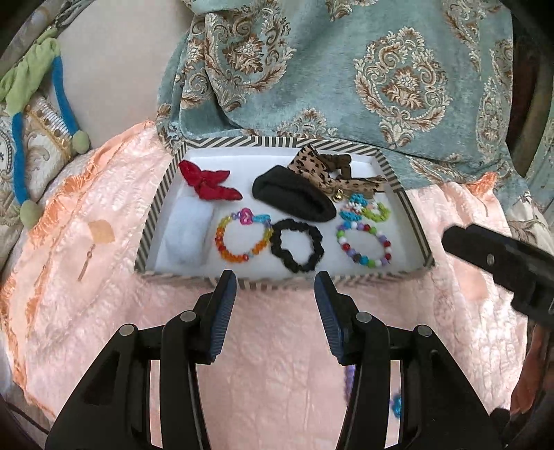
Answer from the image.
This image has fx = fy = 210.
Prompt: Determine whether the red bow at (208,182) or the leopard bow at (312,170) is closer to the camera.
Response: the red bow

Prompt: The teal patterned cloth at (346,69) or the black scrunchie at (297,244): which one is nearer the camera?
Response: the black scrunchie

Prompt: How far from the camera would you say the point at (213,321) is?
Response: about 7.5 centimeters

